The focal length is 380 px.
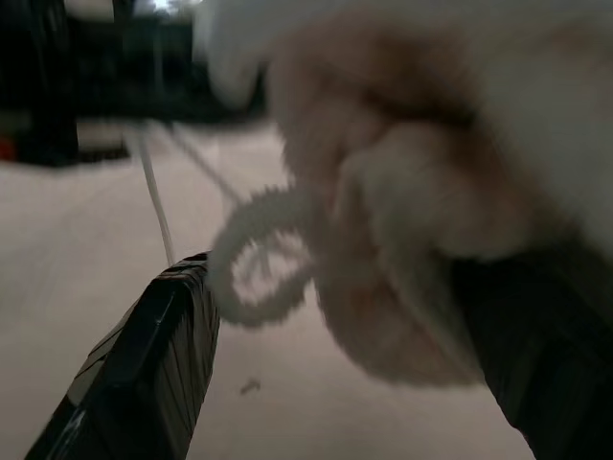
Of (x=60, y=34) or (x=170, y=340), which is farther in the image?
(x=60, y=34)

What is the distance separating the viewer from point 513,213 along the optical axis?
2.46 inches

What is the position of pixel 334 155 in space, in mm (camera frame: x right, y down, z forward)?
(7, -15, 77)

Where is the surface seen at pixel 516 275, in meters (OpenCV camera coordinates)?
(0.040, 0.009, 0.070)

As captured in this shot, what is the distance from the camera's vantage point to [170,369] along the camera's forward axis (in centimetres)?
6.3

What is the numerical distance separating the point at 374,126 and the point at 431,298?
0.122ft

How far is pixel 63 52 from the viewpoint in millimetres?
96

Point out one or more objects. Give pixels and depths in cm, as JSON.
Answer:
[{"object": "towel", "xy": [402, 240], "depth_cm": 7.0}]

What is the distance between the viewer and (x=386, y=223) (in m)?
0.069

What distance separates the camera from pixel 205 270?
0.261ft

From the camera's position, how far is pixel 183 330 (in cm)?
6.7

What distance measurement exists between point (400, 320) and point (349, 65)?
55mm

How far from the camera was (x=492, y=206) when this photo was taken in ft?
0.204

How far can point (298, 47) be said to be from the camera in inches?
2.73

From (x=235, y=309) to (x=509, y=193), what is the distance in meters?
0.057

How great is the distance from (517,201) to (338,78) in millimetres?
39

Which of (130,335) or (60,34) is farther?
(60,34)
